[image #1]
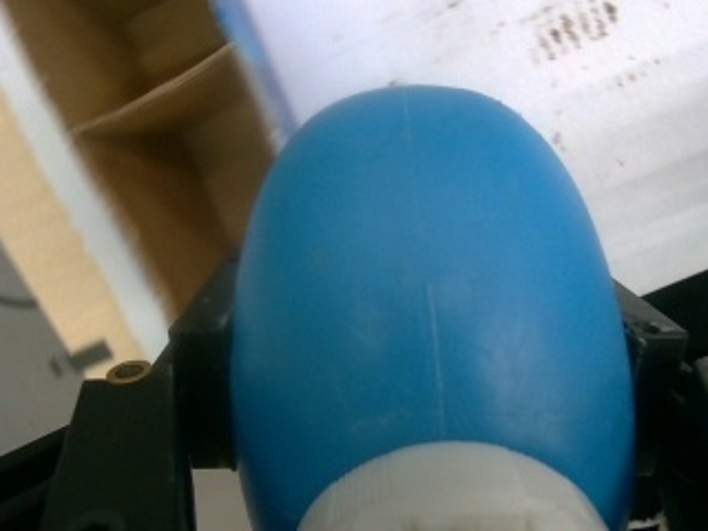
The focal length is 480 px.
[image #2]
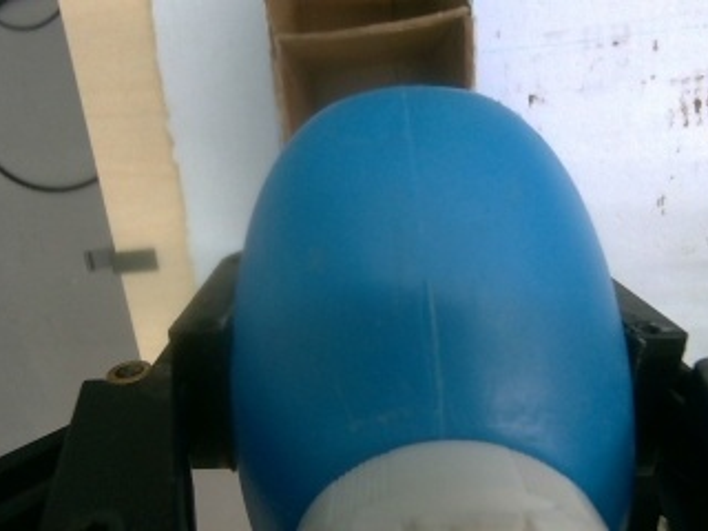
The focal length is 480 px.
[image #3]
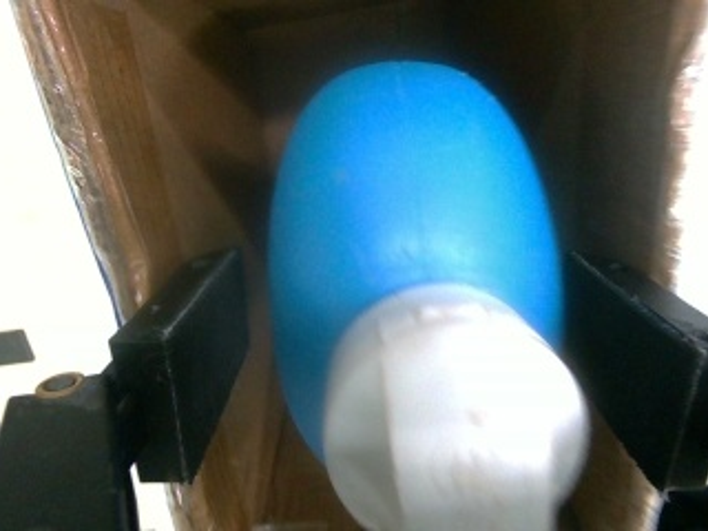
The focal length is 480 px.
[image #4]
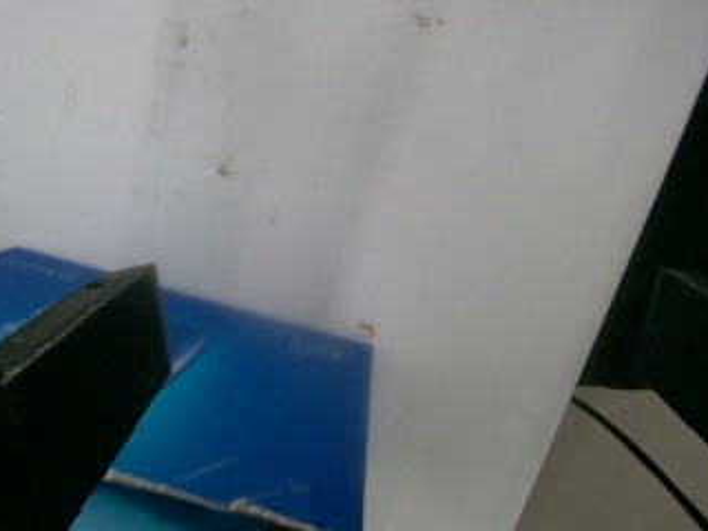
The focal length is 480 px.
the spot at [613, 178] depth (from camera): 0.285 m
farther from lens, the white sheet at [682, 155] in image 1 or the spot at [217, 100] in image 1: The white sheet at [682, 155] in image 1
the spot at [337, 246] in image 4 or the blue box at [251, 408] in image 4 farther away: The spot at [337, 246] in image 4
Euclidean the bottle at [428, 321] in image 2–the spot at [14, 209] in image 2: 1.321 m
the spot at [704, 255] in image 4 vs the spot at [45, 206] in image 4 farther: The spot at [704, 255] in image 4
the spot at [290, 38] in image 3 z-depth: 0.220 m
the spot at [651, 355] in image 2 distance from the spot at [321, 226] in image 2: 0.056 m
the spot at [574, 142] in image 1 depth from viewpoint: 0.402 m
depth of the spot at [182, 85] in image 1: 0.249 m
